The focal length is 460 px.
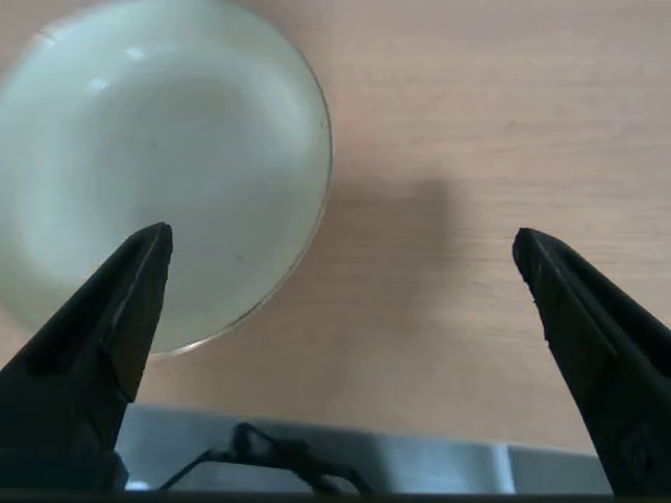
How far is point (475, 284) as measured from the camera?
192 millimetres

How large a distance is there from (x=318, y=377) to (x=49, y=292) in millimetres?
117

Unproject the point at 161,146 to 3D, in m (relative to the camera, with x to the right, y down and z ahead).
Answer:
(-0.079, -0.048, 0.206)

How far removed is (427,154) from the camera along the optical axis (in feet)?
0.689

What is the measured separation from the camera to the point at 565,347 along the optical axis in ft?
0.333

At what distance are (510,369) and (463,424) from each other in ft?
0.093

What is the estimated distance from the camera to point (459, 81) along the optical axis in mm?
220

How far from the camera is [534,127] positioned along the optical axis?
0.210 metres

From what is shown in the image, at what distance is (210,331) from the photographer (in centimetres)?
18.4

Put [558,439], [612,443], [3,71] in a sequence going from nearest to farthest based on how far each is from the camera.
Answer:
1. [612,443]
2. [558,439]
3. [3,71]

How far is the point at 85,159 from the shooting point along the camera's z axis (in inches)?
8.05

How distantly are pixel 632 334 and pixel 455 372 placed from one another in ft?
0.330

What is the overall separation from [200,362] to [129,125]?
0.114 m

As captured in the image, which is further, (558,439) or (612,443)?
(558,439)

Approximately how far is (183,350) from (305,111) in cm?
11.2

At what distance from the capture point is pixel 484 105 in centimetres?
21.5

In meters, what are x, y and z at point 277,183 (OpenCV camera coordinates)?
(-0.025, -0.030, 0.200)

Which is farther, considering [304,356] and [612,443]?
[304,356]

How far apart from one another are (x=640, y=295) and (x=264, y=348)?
152 millimetres

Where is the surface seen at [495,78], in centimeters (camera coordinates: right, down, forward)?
(7.6, -8.1, 21.9)

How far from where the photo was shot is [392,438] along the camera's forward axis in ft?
0.582

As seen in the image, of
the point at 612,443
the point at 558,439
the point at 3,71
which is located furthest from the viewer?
the point at 3,71

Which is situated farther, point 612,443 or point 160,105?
point 160,105
